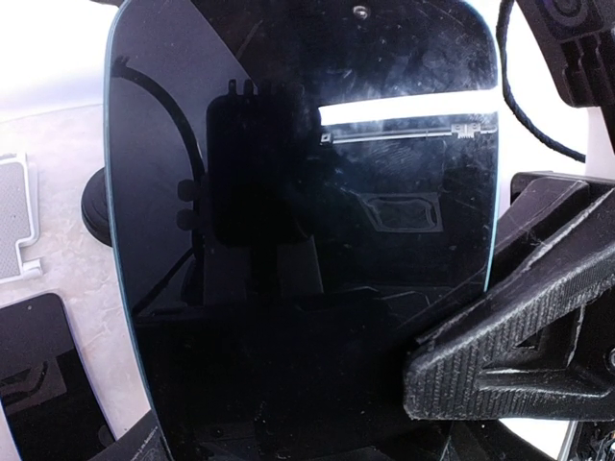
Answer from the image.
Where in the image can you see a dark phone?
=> [288, 240]
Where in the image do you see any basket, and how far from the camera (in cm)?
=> I can't spot any basket.
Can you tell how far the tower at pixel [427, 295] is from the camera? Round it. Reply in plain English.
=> I can't tell, because I don't see any tower.
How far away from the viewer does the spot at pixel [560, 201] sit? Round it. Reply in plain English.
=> Approximately 7 centimeters.
